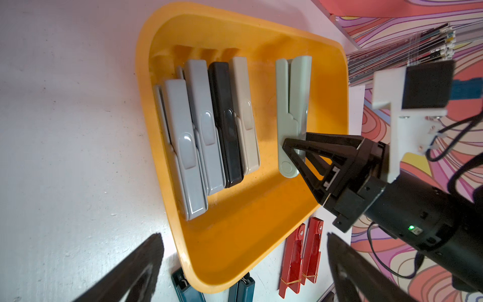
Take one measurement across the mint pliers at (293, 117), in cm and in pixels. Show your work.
Real size ≈ 3.7 cm
Opposite edges: (277, 117), (307, 117)
Size in pixels = 307 - 277 = 30 px
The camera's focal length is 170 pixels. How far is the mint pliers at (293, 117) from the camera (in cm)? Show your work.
Depth = focal length * real size / size in pixels = 170 * 3.7 / 30 = 21.0 cm
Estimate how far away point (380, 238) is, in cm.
60.2
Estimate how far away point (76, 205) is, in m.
0.15
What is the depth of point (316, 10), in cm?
35.9
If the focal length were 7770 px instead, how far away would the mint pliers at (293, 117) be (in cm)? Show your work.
Depth = focal length * real size / size in pixels = 7770 * 3.7 / 30 = 958.3 cm
